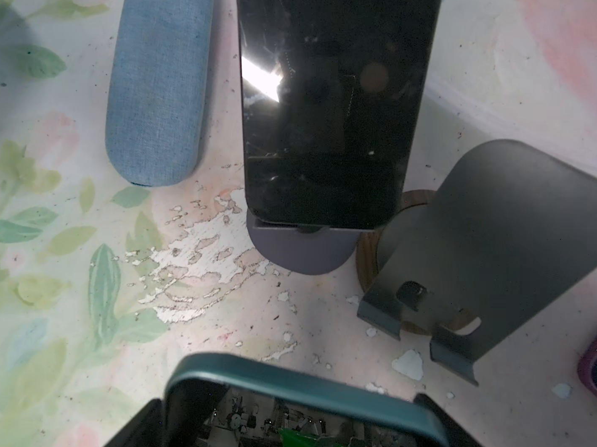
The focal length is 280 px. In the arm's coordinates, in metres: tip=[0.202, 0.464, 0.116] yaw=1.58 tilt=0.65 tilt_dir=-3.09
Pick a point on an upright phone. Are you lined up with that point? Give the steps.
Upright phone: at (332, 116)
Where the gripper would land if it went straight down: (286, 357)
Offset right in the image ≈ 0.020 m
Offset up in the image ≈ 0.099 m
Image right, in the arm's axes = (cos(yaw), sin(yaw)) = (cos(1.58), sin(1.58)) = (-0.009, 1.000)
Image up, in the arm's axes = (-sin(yaw), cos(yaw)) = (-1.000, -0.009)
Move = offset right * image right + offset up * image up = 0.020 * (-0.009, 1.000) + 0.099 * (-1.000, -0.009) = (-0.099, 0.019) m
Goal = tip + move = (0.202, 0.464) + (-0.099, 0.019) = (0.103, 0.483) m
Length of the move = sqrt((-0.099)^2 + 0.019^2) = 0.101 m
Lined up (within 0.02 m)? 0.101 >= 0.02, so no
